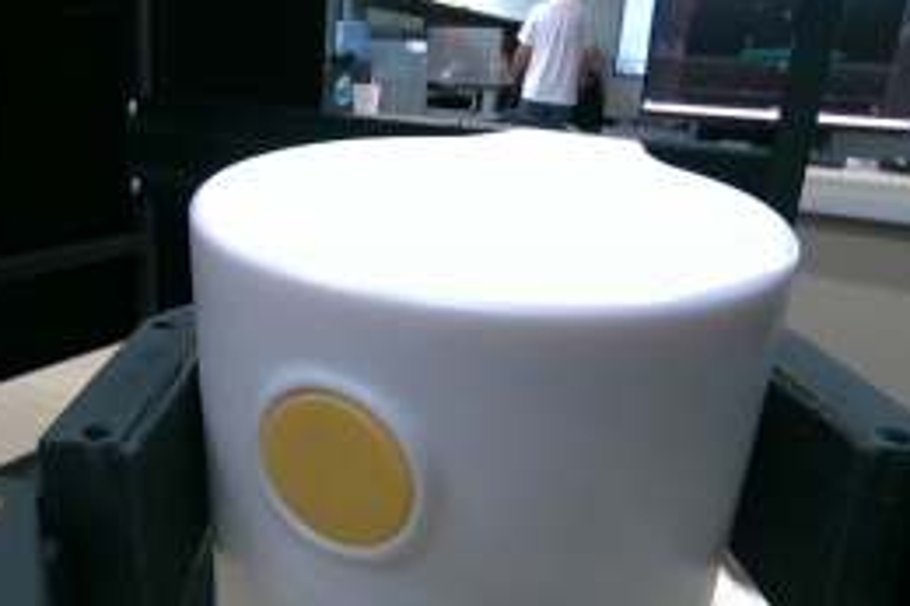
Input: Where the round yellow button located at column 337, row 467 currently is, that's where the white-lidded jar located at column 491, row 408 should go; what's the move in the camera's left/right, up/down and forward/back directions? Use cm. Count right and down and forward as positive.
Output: (-1.1, +0.5, +0.5)
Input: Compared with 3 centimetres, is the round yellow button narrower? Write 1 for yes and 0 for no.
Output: 1
